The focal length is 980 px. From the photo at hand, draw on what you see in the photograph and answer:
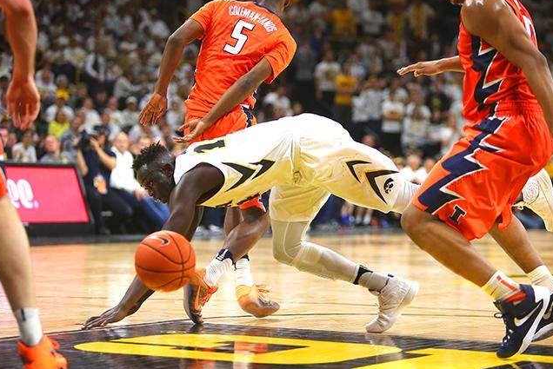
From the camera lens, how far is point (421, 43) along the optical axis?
82.1ft

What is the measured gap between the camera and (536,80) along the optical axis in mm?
4277

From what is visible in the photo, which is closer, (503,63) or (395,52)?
(503,63)

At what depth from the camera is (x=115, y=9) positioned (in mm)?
20687

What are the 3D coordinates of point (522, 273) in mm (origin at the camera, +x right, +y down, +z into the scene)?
(2284, 833, 9082)

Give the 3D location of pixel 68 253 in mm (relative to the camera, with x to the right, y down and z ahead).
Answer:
(-2382, 796, 11207)

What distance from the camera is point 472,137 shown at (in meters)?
4.55

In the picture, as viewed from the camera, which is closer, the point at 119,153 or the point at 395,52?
the point at 119,153

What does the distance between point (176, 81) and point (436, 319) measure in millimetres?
14228

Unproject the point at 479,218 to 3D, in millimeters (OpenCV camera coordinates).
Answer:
(928, 155, 4470)

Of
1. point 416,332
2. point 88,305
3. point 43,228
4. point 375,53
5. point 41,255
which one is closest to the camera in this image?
point 416,332

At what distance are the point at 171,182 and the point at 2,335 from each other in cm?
124

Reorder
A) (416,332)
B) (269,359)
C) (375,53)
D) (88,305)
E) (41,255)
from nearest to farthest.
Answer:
(269,359) < (416,332) < (88,305) < (41,255) < (375,53)

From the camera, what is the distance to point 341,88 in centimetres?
2174

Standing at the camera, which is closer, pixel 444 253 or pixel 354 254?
pixel 444 253

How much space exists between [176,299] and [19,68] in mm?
3358

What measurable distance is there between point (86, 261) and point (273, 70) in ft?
14.9

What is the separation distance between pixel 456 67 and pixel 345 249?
7.15m

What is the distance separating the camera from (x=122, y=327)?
5.25 m

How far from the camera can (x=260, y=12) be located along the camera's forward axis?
659 centimetres

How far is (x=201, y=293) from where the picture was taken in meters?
5.51

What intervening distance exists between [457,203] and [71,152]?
37.7ft

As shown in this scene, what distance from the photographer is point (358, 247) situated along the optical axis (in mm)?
13090
